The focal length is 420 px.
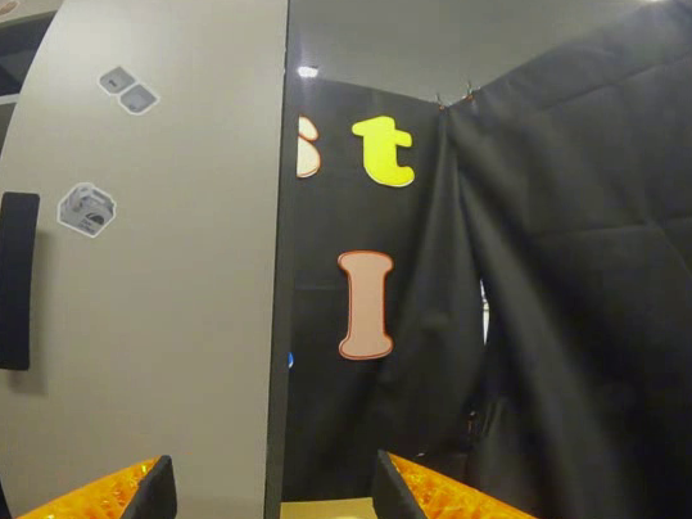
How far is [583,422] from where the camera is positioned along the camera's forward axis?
2.280 feet

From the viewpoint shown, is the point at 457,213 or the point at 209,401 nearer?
the point at 209,401

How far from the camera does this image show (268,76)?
36.5cm

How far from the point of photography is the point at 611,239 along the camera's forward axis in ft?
2.263

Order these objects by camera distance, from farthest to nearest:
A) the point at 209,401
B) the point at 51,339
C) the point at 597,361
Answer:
1. the point at 597,361
2. the point at 209,401
3. the point at 51,339

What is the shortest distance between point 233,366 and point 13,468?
0.231 m

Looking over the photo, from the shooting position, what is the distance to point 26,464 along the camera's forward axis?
0.222 meters

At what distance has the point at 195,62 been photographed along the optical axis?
0.328 meters

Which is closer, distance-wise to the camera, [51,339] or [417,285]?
[51,339]

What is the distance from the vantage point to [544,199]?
2.839 feet

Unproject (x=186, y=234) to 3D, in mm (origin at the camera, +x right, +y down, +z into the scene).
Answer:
(-128, -25, 314)

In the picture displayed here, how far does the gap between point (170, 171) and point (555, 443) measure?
924 millimetres

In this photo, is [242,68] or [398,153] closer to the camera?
[242,68]

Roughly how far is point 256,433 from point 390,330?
71.0 cm

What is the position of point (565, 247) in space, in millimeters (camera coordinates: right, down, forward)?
(483, -38, 805)

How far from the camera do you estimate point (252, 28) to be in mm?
363

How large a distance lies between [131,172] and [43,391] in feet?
0.707

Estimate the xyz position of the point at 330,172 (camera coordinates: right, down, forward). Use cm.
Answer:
(-3.4, -25.3, 103.4)

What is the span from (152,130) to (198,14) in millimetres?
170

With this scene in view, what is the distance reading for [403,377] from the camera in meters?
1.013

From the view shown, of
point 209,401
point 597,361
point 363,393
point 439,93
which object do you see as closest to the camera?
point 209,401

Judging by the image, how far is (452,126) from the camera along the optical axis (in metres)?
1.209

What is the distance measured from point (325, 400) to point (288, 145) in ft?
2.441
